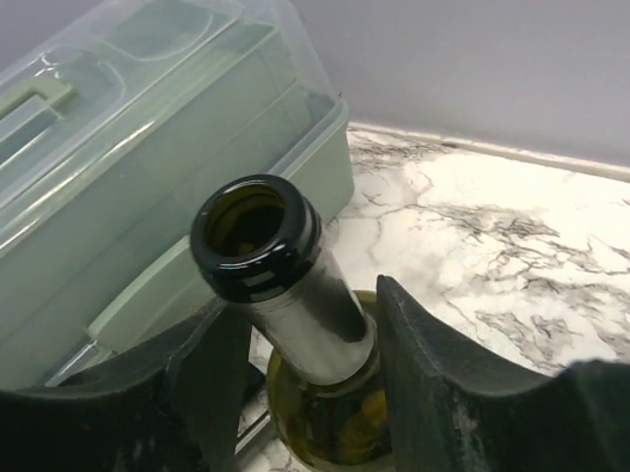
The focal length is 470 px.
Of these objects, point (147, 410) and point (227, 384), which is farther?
point (227, 384)

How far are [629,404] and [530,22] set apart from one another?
0.393m

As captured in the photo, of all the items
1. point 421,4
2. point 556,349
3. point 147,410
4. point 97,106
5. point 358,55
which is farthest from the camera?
point 358,55

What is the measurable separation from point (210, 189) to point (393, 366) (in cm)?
25.1

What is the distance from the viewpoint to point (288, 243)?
0.309 feet

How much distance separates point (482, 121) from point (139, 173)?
32.7 cm

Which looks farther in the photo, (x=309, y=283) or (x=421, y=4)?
(x=421, y=4)

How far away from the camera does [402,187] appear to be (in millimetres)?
466

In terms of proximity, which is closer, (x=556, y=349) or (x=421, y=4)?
(x=556, y=349)

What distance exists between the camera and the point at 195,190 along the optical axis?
1.067ft

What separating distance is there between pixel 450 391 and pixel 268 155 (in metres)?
0.313

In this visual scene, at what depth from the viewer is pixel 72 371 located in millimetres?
312

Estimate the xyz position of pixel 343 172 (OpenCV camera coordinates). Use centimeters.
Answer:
(2.6, -5.8, 42.9)

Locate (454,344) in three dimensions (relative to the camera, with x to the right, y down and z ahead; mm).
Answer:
(27, 21, 90)

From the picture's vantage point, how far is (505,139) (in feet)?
1.501

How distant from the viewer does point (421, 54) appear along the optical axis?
0.428 metres

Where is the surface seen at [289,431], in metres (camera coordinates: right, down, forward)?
(-0.009, 0.069, 0.166)

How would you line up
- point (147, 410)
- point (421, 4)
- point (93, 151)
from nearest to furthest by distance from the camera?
point (147, 410), point (93, 151), point (421, 4)

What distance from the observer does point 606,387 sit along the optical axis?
0.106 ft

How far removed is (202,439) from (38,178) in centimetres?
24.1

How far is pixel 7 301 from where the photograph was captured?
10.67 inches

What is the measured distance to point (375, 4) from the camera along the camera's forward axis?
0.408 meters

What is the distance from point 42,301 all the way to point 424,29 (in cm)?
36.1
